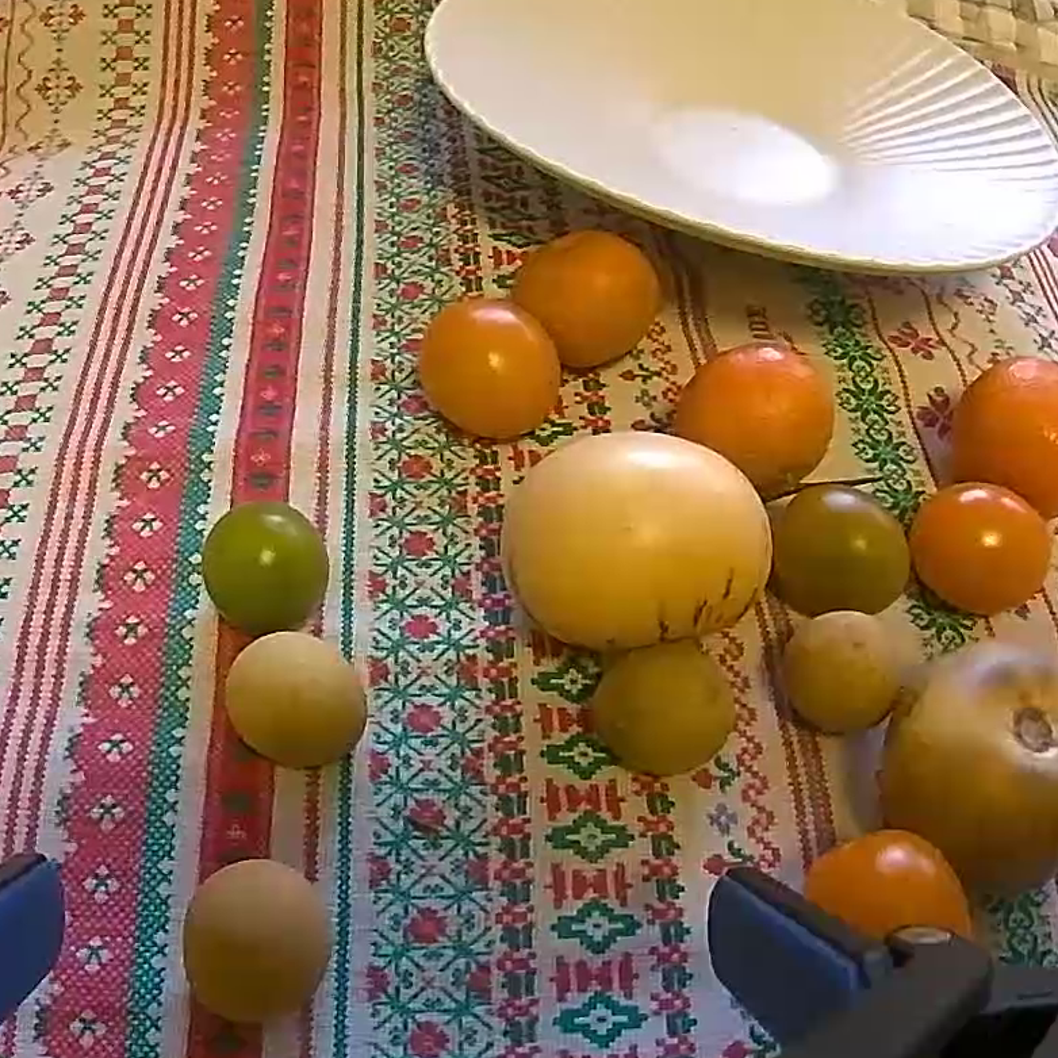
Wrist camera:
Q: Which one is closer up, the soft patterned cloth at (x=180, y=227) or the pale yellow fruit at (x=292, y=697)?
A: the pale yellow fruit
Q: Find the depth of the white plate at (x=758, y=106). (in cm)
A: roughly 31.6 cm
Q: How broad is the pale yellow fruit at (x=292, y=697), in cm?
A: roughly 2.9 cm
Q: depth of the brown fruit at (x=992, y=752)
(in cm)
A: roughly 16.3 cm
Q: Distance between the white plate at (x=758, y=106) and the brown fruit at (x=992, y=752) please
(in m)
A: roughly 0.267 m
